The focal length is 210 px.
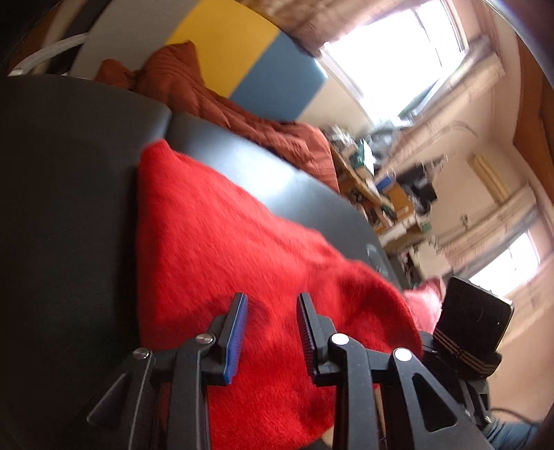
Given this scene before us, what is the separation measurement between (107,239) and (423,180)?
2.910 meters

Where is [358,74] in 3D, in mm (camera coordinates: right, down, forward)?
(583, -1129, 1031)

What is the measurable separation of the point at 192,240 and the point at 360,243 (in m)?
0.597

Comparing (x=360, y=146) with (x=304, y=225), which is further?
(x=360, y=146)

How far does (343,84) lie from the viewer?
110.0 cm

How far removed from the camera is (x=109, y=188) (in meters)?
0.177

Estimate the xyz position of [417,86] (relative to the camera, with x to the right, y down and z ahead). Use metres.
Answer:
(1.119, -1.192, 1.023)

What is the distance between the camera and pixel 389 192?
2.090m

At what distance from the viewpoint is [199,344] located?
0.241ft

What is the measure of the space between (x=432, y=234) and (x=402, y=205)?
987 mm

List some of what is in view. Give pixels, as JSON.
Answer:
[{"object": "red knit garment", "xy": [222, 242]}, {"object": "desk", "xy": [62, 207]}]

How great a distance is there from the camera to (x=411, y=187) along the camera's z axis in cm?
219.4

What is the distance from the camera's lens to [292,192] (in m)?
0.473

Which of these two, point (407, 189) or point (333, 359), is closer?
point (333, 359)

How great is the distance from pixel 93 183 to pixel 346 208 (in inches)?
28.92

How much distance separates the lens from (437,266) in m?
2.318

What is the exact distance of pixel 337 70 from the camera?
3.255ft
